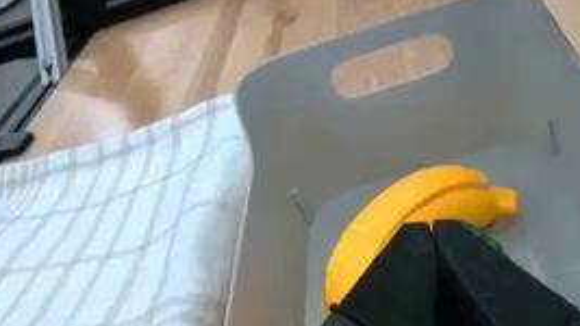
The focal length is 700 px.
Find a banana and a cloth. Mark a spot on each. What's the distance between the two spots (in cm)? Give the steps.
Banana: pixel (439, 192), depth ~ 28.9 cm
Cloth: pixel (48, 296), depth ~ 33.9 cm
Gap in the image plane ~ 19.2 cm
Depth gap = 33.9 - 28.9 = 5.0 cm
Straight-line distance = sqrt(gap in the image plane**2 + depth gap**2) = sqrt(19.2**2 + 5.0**2) = 19.8 cm
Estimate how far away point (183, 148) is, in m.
0.43
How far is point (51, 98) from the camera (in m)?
0.63
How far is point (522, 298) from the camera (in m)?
0.07
